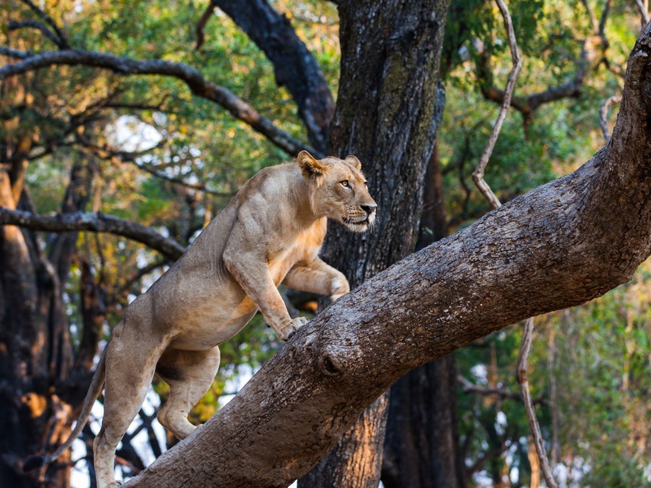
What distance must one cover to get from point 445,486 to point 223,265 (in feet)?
29.6

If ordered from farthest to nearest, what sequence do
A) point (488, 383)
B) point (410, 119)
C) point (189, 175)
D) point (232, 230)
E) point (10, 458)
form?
point (488, 383)
point (189, 175)
point (10, 458)
point (410, 119)
point (232, 230)

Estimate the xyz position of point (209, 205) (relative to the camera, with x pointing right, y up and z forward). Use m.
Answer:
(-1.89, 0.63, 28.12)

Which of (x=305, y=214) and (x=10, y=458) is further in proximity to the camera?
(x=10, y=458)

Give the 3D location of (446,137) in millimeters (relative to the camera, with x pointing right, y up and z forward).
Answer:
(1861, 1643, 26325)

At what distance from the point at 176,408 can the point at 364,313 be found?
8.87 feet

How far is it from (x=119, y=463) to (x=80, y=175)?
4.44 meters

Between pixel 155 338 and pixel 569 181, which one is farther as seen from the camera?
pixel 155 338

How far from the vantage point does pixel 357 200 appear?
840cm

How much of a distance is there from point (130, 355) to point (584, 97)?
1867cm

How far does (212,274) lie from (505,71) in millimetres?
20486

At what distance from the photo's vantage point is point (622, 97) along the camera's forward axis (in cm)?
522

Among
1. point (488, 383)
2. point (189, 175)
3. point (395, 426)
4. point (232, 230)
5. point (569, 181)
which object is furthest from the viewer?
point (488, 383)

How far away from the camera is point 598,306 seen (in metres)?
24.9

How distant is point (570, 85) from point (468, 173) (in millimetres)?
4549

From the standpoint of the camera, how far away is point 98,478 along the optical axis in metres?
8.88

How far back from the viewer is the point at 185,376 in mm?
9282

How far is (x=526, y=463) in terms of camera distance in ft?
127

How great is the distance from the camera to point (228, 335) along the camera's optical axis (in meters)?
8.94

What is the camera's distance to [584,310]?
85.1ft

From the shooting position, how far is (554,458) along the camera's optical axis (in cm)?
2424

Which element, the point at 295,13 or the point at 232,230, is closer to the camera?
the point at 232,230

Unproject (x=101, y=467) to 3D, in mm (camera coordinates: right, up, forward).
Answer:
(-1151, -1150, 8838)
